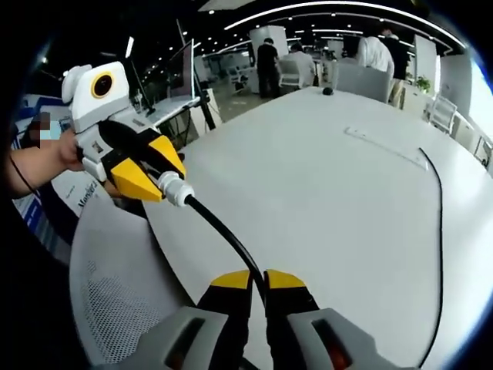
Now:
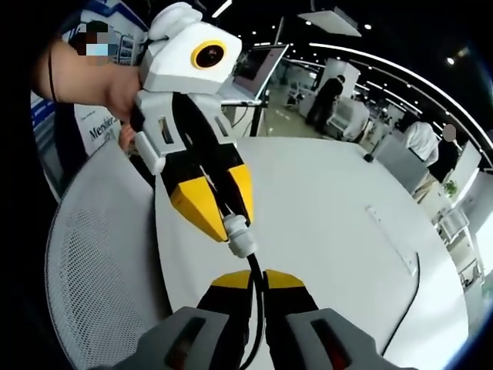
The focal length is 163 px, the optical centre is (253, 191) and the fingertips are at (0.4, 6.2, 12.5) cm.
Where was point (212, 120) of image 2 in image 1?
[130, 123]
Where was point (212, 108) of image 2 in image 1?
[128, 116]
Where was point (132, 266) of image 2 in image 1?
[151, 287]
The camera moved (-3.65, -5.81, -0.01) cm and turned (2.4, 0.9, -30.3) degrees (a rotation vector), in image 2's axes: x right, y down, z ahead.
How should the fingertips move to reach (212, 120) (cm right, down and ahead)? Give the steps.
Match in image 1: (130, 123)
Lens distortion: too large to triangulate
Depth ~ 13.1 cm
Right of the camera ~ -3.6 cm
Down from the camera ~ -6.2 cm
From the fingertips = (right, down, depth) - fingertips = (-3.6, -6.2, 13.1) - (0.4, 6.2, 12.5) = (-4.0, -12.4, 0.6) cm
Between the fingers? no
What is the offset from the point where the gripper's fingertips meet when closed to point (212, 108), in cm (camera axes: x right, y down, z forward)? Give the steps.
Match in image 1: (128, 116)
Lens distortion: too large to triangulate
Depth ~ 13.5 cm
Right of the camera ~ -3.8 cm
Down from the camera ~ -7.7 cm
From the fingertips = (right, down, depth) - fingertips = (-3.8, -7.7, 13.5) - (0.4, 6.2, 12.5) = (-4.2, -13.9, 1.0) cm
Between the fingers? no
